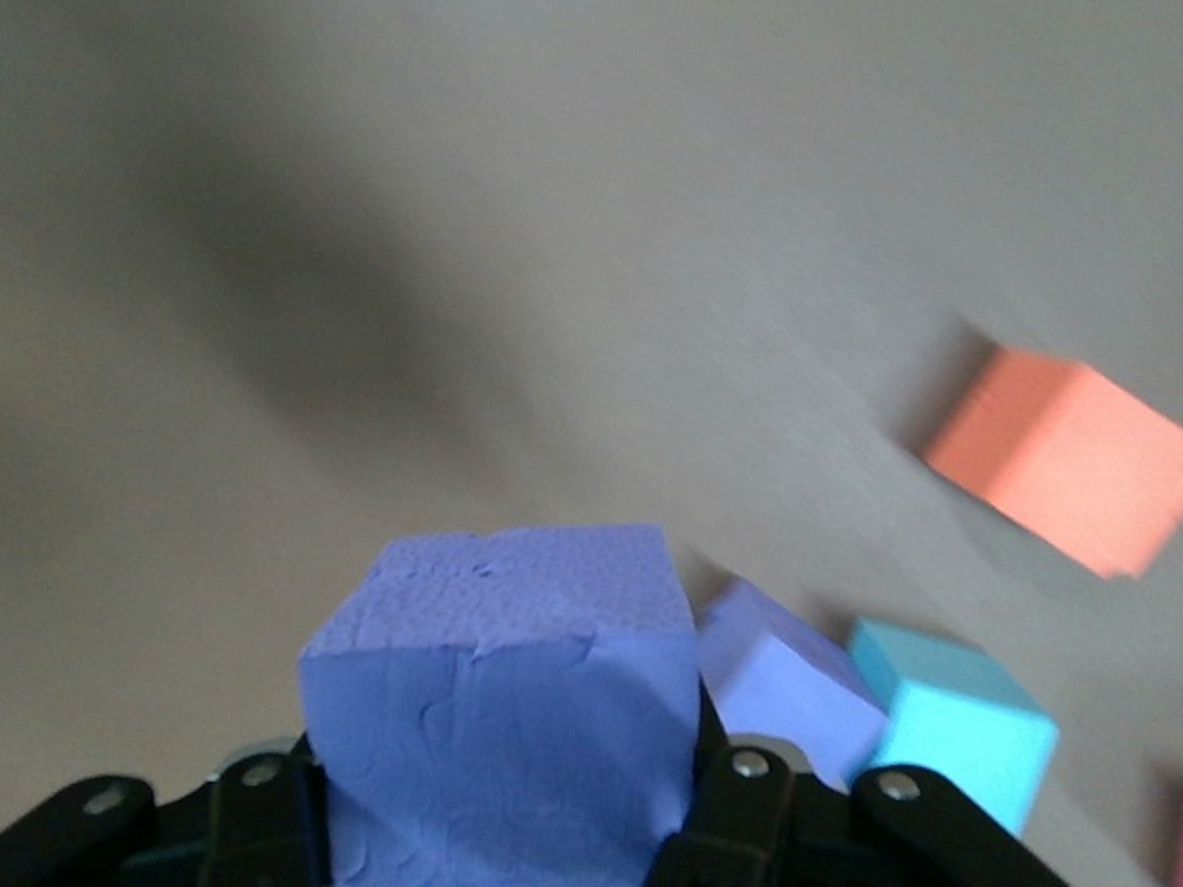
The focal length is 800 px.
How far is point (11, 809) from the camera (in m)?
0.382
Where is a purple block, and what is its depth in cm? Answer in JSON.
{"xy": [499, 691], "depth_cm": 11.5}
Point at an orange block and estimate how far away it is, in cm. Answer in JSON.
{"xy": [1045, 441], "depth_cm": 28.6}
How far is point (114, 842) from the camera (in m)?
0.098
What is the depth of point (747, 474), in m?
0.350
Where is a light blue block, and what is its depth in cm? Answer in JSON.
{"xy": [962, 722], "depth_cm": 30.3}
